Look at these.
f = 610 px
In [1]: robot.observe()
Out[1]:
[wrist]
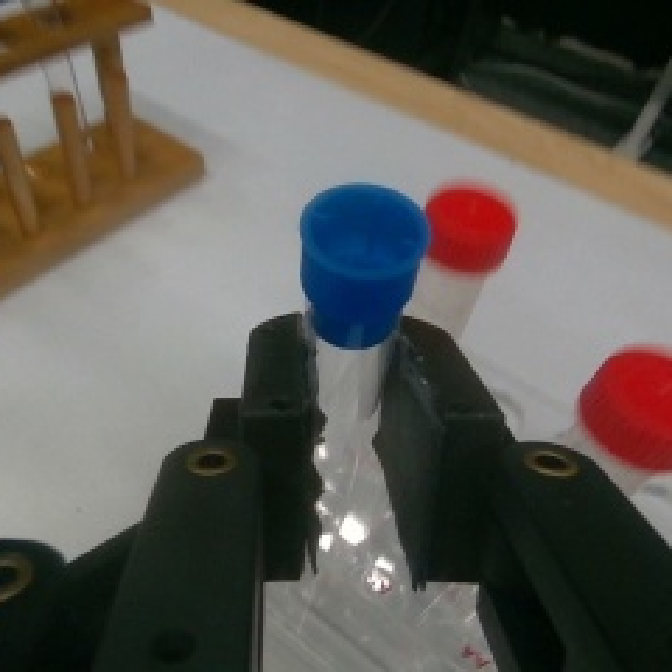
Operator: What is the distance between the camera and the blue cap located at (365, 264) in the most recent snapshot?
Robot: It's about 6.3cm away.
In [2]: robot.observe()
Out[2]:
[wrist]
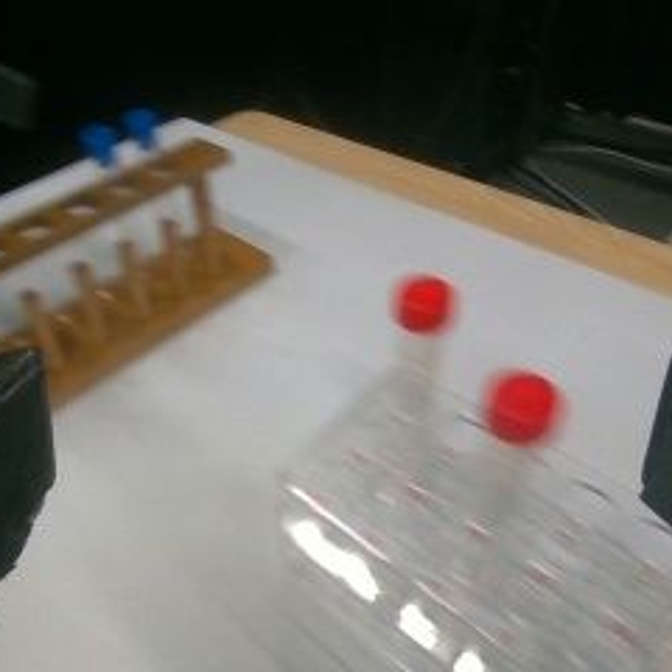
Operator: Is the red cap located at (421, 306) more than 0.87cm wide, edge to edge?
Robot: Yes
